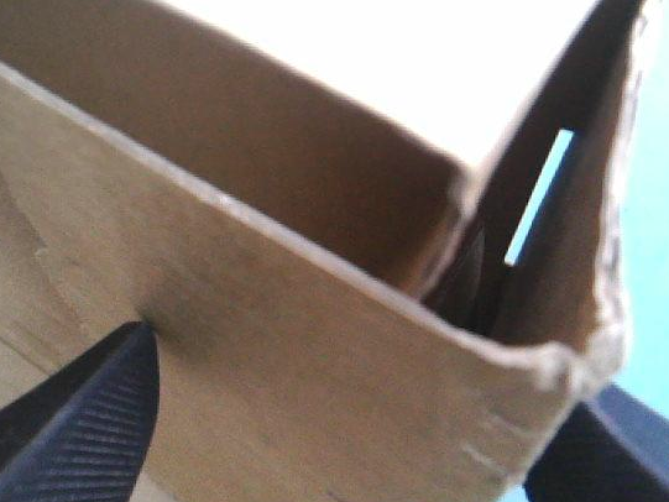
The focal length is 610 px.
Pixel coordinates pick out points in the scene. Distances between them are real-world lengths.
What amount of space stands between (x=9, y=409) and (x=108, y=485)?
23mm

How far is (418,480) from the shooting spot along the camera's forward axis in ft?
0.311

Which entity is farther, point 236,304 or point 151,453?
point 151,453

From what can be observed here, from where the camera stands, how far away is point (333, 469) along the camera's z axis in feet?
0.369

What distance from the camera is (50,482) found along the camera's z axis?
80mm

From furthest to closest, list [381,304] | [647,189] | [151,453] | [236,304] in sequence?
1. [647,189]
2. [151,453]
3. [236,304]
4. [381,304]

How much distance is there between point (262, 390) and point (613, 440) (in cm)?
5.5

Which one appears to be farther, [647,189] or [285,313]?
[647,189]

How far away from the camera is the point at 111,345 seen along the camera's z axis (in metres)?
0.106

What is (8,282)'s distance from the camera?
0.277 m

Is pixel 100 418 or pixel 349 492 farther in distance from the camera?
pixel 349 492

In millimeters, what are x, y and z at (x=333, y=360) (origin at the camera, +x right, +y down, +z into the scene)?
(0, 15, 85)

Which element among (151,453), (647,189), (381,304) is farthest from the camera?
(647,189)

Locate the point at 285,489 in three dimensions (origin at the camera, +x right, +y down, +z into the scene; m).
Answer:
(-0.011, 0.052, 0.139)

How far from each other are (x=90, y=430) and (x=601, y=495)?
73mm

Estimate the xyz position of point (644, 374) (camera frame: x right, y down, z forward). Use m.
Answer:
(0.122, 0.048, 0.249)

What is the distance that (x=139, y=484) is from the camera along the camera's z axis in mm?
232

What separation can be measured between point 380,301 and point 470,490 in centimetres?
3.6

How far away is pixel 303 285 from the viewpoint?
76 mm

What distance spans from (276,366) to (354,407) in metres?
0.015

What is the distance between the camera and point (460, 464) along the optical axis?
0.084 m

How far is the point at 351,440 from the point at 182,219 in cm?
4.4

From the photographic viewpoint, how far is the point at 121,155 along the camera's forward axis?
0.081 m
